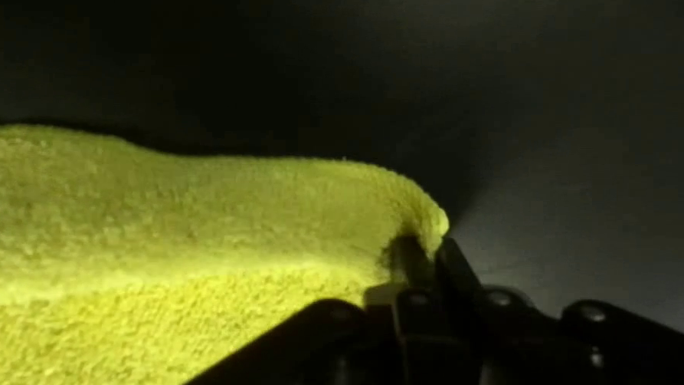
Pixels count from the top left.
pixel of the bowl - not visible
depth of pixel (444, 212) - 0.167 meters
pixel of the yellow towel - (100, 241)
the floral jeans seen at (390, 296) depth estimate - floral jeans not visible
